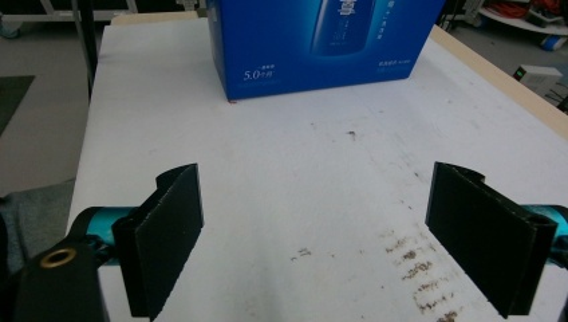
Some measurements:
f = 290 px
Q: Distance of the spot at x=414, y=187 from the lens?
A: 26.5 centimetres
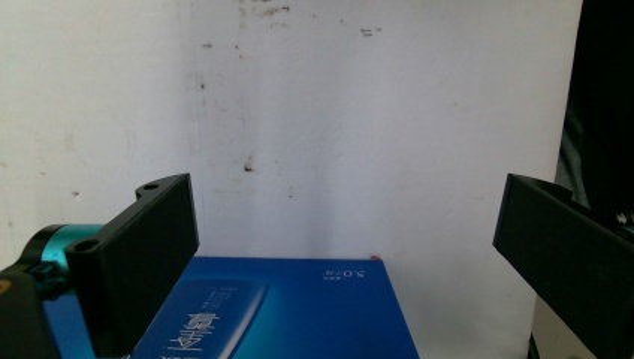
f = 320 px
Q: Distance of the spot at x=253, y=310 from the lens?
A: 20.7 centimetres
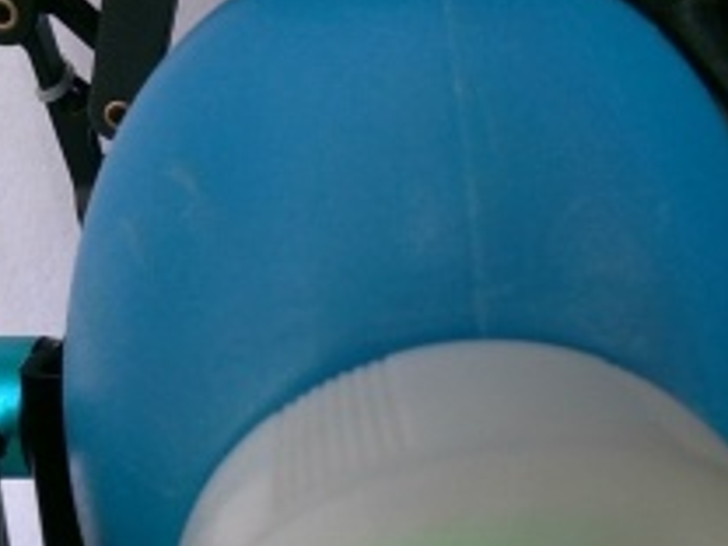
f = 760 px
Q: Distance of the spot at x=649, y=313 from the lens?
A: 8.2 centimetres
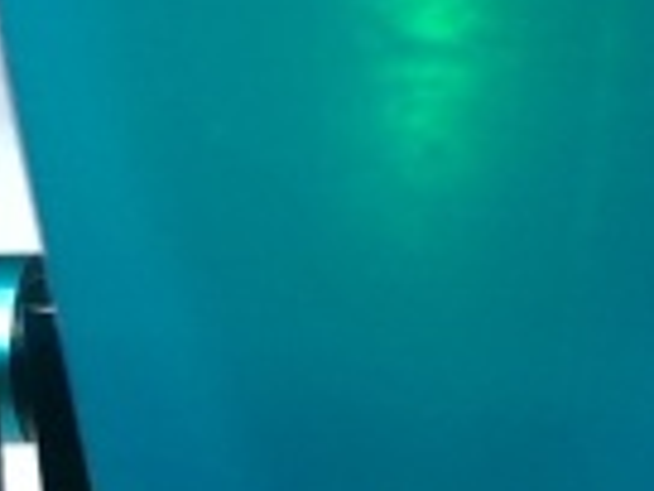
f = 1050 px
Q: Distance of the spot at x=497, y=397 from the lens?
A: 5.5 centimetres
